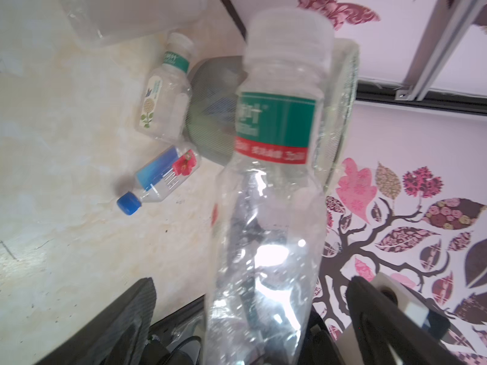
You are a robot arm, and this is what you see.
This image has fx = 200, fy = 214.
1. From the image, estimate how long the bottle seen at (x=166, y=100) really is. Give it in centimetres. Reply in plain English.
In the real world, the longest dimension of the bottle seen at (x=166, y=100) is about 16.3 cm.
